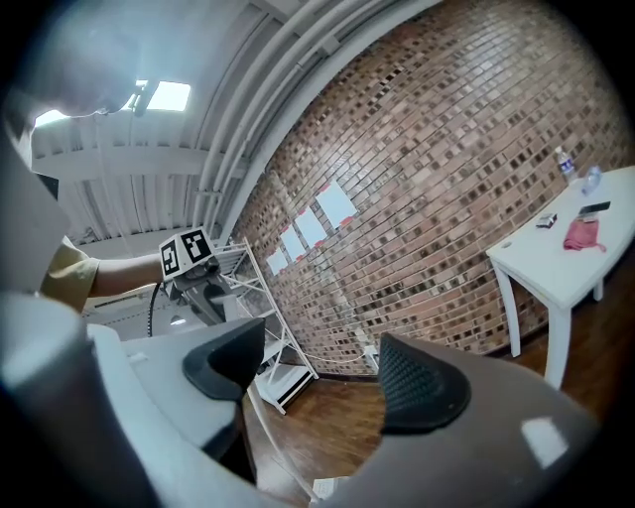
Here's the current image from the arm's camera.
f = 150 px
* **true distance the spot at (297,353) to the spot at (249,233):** 5.4 feet
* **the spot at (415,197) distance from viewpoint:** 2.4 feet
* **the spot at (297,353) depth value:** 5.5 feet
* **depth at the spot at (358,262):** 3.3 feet
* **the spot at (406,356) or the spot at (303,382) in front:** The spot at (406,356)
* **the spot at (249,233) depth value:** 6.0 feet
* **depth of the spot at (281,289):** 5.2 feet
